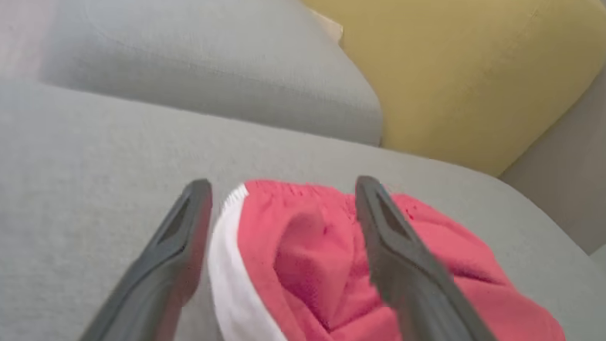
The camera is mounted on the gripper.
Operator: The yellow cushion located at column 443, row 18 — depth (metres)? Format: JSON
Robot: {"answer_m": 0.705}
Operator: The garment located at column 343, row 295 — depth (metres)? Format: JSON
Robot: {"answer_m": 0.183}
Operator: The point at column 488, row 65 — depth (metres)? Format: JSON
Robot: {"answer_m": 0.643}
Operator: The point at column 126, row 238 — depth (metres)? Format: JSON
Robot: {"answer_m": 0.200}
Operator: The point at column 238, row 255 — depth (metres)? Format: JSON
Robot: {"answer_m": 0.153}
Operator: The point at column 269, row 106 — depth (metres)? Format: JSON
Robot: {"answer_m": 0.575}
